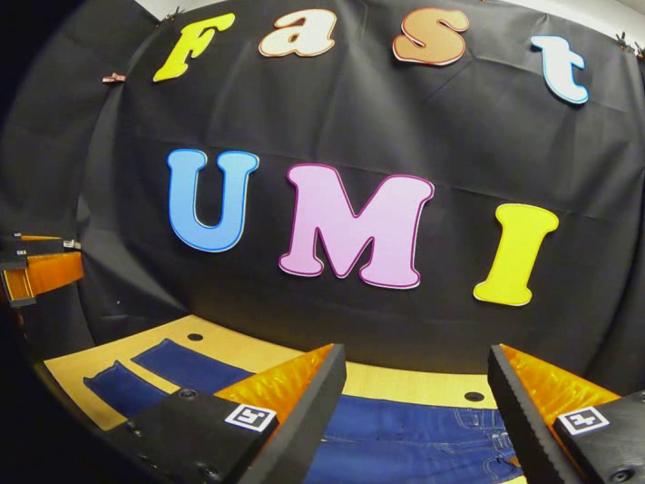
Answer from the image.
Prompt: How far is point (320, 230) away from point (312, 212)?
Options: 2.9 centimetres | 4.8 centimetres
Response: 4.8 centimetres

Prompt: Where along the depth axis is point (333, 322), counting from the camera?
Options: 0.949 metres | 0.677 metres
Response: 0.677 metres

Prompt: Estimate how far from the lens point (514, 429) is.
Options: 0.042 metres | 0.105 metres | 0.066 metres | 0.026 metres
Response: 0.066 metres

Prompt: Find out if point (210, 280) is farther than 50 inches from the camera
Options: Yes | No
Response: No

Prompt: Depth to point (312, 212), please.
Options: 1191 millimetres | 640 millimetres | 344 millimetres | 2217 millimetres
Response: 640 millimetres

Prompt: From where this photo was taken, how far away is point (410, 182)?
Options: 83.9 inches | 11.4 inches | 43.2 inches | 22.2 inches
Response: 22.2 inches

